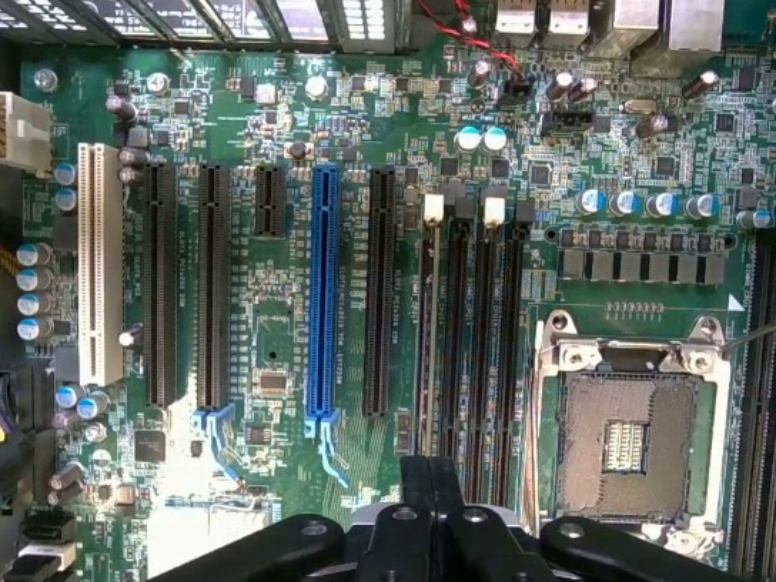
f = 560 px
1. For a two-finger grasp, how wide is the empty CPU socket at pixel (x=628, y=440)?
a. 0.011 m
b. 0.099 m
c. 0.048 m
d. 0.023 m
c.
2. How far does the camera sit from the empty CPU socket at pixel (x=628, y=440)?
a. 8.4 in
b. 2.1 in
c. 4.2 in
a.
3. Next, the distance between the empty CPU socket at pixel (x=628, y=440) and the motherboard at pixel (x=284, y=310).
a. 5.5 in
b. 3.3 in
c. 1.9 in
a.
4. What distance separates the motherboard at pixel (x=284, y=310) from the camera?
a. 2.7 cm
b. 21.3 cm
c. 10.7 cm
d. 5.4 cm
b.
